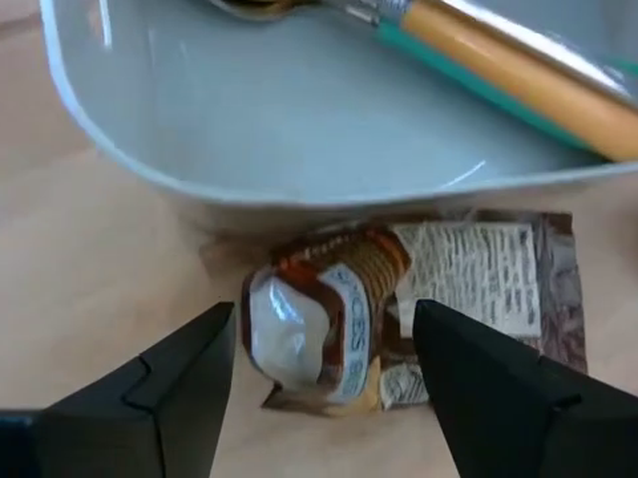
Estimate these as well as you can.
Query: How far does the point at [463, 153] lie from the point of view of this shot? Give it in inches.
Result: around 6.2 inches
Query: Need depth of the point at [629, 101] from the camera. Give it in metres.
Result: around 0.142 metres
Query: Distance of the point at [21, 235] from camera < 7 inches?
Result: yes
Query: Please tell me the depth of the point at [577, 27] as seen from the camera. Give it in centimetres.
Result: around 17.7 centimetres
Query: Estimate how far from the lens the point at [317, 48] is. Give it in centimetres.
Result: around 15.1 centimetres
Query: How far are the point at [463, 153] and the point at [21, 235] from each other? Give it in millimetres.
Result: around 149 millimetres
